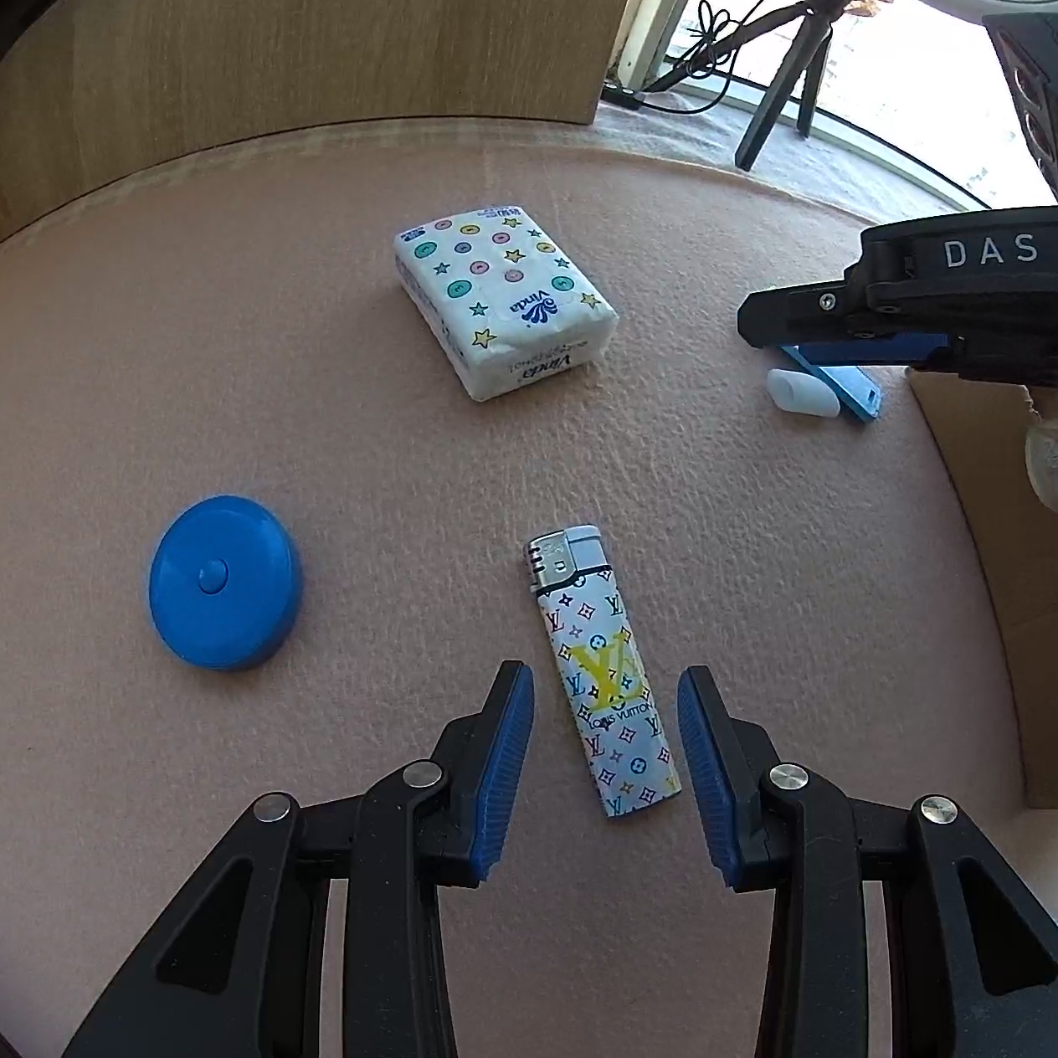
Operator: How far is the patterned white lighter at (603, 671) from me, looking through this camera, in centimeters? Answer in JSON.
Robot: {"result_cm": 13.4}
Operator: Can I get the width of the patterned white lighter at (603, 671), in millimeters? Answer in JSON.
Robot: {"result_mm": 22}
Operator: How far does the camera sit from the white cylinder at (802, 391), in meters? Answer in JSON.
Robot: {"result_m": 0.193}
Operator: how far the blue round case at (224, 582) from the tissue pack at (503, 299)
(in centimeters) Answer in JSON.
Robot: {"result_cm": 11.8}
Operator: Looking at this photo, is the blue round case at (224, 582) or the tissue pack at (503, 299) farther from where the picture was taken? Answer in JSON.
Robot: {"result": "tissue pack"}
